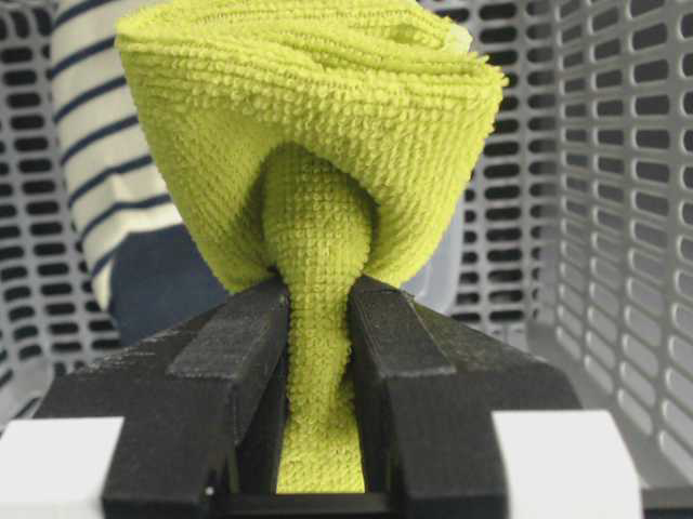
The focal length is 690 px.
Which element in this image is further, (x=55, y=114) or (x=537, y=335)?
(x=537, y=335)

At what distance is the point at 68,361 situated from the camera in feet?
1.686

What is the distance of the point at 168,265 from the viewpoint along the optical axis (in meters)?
0.383

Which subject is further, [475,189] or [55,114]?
[475,189]

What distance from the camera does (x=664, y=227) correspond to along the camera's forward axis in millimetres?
329

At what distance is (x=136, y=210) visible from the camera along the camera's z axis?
33.0cm

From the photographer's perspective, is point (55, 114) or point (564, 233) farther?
point (564, 233)

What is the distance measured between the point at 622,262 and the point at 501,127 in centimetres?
13.4

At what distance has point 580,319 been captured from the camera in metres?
0.438

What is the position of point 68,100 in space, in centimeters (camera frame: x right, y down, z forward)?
(-13.0, -7.6, 33.6)

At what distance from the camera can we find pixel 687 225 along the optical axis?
0.313 m

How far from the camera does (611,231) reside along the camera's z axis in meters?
0.394

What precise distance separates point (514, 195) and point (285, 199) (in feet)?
1.222

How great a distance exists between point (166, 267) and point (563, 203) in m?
0.258

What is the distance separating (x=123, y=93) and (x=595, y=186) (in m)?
0.270

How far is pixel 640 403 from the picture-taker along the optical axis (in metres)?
0.365

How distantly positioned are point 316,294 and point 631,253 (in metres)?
0.286

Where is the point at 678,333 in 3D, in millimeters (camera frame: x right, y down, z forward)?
(162, 37, 323)

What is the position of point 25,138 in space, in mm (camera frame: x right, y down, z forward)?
(-209, -79, 465)

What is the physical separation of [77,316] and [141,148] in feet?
0.726

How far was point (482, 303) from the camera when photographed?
493 mm
